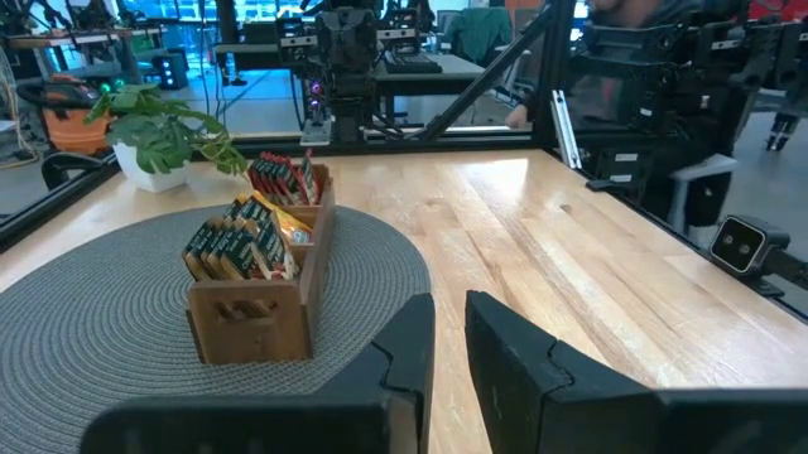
the wooden tray at (253, 331) along-axis distance ahead of gripper (inches)	5.6
the wooden tray at (253, 331) lateral side vs the fingertips	left
